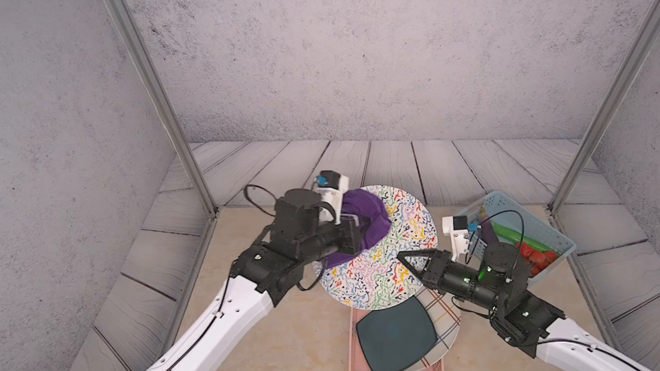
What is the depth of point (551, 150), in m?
1.111
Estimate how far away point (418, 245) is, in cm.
69.9
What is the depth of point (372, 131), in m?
1.056
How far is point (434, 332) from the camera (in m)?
0.835
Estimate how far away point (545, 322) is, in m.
0.543
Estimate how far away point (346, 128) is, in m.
1.057
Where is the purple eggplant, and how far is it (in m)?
(487, 232), 1.142 m
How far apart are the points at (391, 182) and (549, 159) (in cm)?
49.6
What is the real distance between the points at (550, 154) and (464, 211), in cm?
31.9
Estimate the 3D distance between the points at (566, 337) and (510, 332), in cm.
7.4
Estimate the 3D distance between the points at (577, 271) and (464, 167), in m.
0.463
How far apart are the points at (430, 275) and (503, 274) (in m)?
0.124
